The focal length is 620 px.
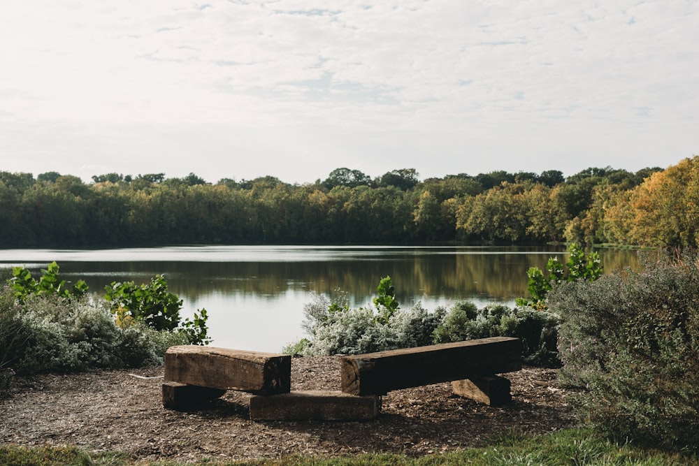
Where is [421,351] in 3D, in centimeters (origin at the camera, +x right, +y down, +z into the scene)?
(62, 102, 532)

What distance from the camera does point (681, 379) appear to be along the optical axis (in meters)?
4.16

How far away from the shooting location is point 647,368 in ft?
14.1

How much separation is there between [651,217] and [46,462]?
5322 centimetres

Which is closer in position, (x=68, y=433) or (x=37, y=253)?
(x=68, y=433)

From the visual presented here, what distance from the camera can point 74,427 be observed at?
5.03 metres

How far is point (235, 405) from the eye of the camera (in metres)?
5.68

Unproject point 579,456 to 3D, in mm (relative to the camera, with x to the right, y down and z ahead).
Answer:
(1530, 1491, 4105)

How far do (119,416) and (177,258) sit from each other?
41155 millimetres

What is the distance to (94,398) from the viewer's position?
20.0ft

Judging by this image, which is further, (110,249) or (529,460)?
(110,249)

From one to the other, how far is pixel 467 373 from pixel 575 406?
1.08m

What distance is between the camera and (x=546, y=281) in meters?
11.3

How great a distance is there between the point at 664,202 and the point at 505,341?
1925 inches

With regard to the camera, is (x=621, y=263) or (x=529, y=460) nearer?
(x=529, y=460)

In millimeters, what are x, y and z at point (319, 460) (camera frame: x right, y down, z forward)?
(-205, 1536, 4152)

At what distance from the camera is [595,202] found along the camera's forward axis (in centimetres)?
7025

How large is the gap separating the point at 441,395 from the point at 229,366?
2.14 metres

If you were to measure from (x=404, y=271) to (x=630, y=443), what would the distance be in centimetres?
2809

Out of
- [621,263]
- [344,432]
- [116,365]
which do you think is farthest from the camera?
[621,263]

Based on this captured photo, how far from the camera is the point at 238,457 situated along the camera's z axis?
14.1 ft

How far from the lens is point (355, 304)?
61.2 ft

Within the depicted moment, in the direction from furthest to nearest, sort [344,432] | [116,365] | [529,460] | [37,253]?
1. [37,253]
2. [116,365]
3. [344,432]
4. [529,460]
